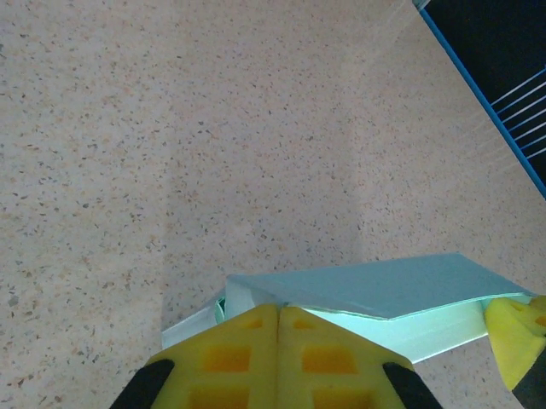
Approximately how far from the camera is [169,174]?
9.43 inches

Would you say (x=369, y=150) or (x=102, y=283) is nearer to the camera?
(x=102, y=283)

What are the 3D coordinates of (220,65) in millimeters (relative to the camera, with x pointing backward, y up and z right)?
(-309, 130, -49)

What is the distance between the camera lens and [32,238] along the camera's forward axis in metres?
0.185

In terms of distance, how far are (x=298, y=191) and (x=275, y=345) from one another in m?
0.224

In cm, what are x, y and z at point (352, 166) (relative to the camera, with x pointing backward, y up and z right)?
(-33.5, 3.8, 8.0)

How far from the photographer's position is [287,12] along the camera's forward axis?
399 mm

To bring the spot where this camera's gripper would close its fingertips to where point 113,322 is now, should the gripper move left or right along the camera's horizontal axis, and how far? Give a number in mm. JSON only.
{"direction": "left", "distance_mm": 91}

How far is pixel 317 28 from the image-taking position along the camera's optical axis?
1.358 ft

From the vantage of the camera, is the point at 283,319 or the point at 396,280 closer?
the point at 283,319

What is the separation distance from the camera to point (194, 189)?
244 mm

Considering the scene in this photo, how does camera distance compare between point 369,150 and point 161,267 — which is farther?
point 369,150

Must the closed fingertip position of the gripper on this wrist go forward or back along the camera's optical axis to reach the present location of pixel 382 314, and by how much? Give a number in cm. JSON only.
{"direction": "forward", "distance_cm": 2.7}

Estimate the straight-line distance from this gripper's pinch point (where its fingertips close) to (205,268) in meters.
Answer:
0.138

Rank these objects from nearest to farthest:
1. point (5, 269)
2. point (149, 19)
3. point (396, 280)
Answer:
point (396, 280) → point (5, 269) → point (149, 19)

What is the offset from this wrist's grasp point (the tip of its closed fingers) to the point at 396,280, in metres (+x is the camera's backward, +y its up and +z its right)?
(-0.058, -0.001, 0.055)

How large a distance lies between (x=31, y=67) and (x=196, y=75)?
4.71 inches

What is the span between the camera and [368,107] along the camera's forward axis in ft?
1.284

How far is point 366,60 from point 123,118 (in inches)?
12.95

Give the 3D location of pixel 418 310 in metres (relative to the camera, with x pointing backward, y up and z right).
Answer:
(-0.129, -0.042, 0.057)

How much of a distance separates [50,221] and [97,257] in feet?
0.111

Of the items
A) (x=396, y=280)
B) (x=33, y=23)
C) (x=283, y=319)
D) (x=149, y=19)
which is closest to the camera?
(x=283, y=319)

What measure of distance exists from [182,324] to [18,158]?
141 mm

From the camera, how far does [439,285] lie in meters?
0.157

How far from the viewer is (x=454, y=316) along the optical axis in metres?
0.166

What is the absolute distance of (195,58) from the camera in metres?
0.299

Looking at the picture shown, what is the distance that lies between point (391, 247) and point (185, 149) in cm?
20.5
